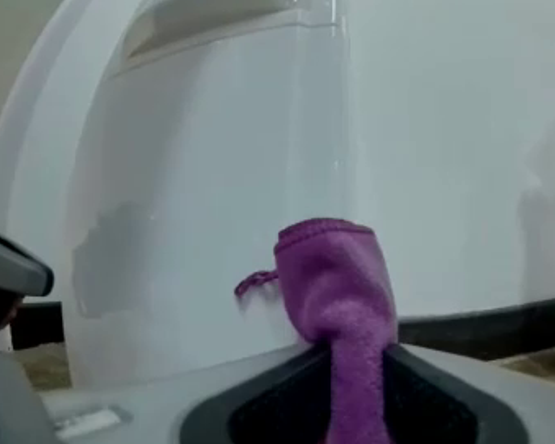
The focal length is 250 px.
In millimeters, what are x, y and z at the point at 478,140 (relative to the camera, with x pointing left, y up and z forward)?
(-291, 127, 272)

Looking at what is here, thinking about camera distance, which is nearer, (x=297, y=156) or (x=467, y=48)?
(x=297, y=156)

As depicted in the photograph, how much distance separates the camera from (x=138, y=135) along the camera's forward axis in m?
0.228

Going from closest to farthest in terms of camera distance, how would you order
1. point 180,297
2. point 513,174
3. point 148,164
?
point 180,297 < point 148,164 < point 513,174

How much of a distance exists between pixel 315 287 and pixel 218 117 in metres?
0.161

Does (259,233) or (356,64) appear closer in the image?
(259,233)

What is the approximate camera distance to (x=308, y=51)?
0.593ft

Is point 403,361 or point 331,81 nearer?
point 403,361

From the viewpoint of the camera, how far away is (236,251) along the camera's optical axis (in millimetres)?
187

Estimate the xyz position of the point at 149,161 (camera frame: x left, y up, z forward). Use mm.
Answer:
(115, 52, 219)

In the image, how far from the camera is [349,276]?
0.101 meters

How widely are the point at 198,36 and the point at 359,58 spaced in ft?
0.931

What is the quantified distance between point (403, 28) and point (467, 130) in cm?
25.3

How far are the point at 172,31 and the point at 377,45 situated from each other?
1.119 ft

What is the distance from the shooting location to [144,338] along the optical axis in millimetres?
203

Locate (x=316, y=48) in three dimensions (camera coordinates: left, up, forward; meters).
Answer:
(-0.024, 0.144, 0.179)

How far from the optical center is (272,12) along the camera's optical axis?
19.4cm

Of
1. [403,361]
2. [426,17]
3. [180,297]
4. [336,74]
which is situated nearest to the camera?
[403,361]

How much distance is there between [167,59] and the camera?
0.229 m

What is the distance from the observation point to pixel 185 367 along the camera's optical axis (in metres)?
0.189

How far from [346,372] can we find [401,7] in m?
0.616

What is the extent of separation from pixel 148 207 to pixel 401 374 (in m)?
0.223

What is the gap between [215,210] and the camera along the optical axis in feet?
0.641
